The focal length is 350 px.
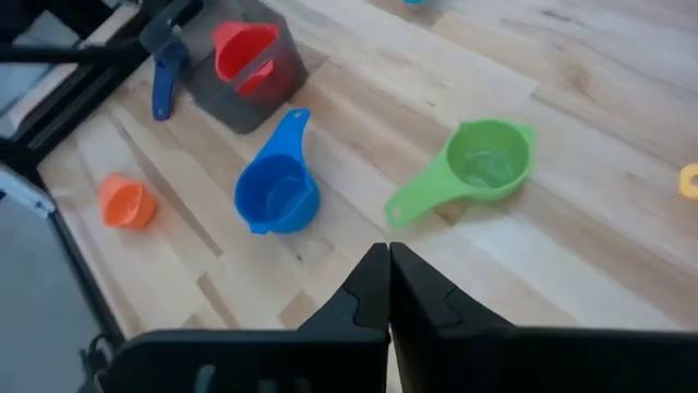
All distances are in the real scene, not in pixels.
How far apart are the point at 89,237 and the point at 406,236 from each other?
0.42 meters

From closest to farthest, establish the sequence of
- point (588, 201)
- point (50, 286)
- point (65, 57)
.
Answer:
point (588, 201), point (50, 286), point (65, 57)

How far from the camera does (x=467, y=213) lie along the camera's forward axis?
33.0 centimetres

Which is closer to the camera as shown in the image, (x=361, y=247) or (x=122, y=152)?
(x=361, y=247)

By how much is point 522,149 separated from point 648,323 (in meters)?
0.16

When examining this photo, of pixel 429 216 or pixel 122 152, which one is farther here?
pixel 122 152

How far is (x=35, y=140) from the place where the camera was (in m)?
0.56

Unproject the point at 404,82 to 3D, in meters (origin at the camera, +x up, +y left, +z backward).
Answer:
(0.131, -0.058, -0.408)

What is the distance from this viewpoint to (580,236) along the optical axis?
29.5 centimetres

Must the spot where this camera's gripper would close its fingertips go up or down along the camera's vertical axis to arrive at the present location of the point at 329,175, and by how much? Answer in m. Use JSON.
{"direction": "up", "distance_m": 0.041}

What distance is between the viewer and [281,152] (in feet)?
1.18

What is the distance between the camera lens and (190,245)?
16.15 inches

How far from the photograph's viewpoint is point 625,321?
0.26 m

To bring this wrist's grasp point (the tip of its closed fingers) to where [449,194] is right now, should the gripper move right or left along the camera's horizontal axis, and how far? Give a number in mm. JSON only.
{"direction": "right", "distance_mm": 71}

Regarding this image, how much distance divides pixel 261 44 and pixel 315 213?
235 millimetres

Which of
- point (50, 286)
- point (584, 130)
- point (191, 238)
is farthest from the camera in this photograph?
point (50, 286)

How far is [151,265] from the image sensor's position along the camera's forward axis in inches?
16.39

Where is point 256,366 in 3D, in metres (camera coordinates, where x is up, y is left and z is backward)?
(-0.016, 0.009, -0.033)

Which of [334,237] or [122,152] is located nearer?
[334,237]

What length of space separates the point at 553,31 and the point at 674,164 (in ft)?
0.59

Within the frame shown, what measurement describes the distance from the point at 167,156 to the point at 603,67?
0.52 m

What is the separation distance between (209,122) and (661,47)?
511mm

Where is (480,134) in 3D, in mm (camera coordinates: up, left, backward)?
(56, -117, -325)

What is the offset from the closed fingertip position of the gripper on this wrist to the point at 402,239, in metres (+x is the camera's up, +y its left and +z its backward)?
(-0.023, -0.037, -0.230)

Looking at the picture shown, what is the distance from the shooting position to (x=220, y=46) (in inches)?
17.24

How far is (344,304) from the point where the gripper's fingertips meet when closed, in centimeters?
4.4

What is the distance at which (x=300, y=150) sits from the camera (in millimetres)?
355
